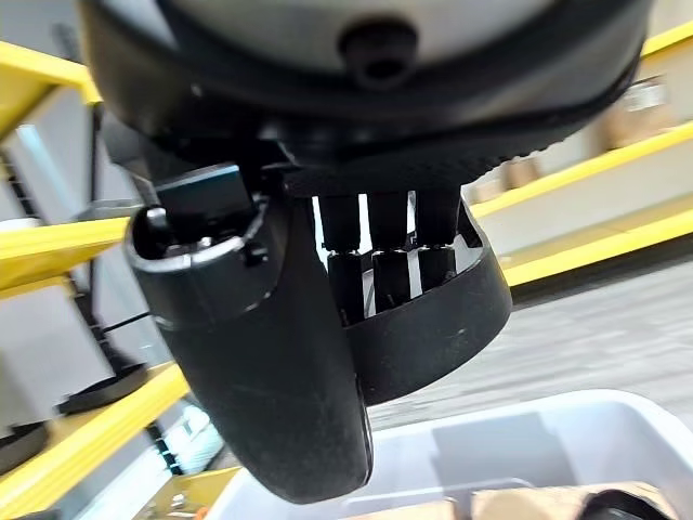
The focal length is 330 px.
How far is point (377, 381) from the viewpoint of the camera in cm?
9.4

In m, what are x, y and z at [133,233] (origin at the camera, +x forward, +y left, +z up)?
(0.064, 0.041, 0.007)

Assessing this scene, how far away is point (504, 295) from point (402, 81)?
9.5 centimetres

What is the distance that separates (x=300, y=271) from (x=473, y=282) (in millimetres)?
65

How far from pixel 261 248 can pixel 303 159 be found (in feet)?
0.060

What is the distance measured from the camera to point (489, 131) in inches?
2.27

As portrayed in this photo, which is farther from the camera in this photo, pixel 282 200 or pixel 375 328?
pixel 375 328

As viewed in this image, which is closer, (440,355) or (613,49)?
(613,49)

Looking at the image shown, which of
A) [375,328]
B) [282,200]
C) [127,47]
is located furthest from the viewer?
[375,328]

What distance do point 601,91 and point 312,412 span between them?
0.271 ft

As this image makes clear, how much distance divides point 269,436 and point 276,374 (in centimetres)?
1.8

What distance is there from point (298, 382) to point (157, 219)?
4.4 cm

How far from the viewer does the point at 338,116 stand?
53 millimetres

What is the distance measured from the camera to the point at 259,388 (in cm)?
7.1

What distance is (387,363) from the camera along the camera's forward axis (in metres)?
0.094

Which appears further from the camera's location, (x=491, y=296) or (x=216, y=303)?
(x=491, y=296)

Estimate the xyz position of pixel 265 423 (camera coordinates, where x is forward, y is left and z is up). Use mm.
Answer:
(75, 18, -35)

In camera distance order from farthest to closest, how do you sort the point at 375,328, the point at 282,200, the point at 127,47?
1. the point at 375,328
2. the point at 282,200
3. the point at 127,47

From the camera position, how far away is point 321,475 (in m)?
0.083

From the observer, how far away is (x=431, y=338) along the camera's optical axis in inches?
3.91

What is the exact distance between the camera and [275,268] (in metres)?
0.065

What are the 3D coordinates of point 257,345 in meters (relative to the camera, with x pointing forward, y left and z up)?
(0.068, 0.018, -0.015)

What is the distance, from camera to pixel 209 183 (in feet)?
0.195
